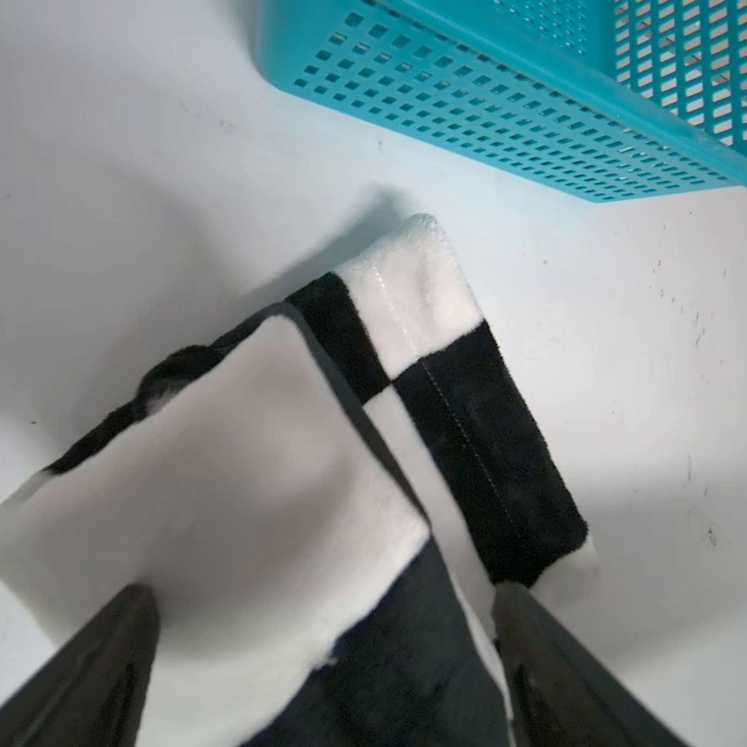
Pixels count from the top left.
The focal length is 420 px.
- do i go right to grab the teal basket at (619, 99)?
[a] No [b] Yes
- b
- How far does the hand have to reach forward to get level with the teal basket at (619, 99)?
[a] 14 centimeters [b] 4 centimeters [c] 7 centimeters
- a
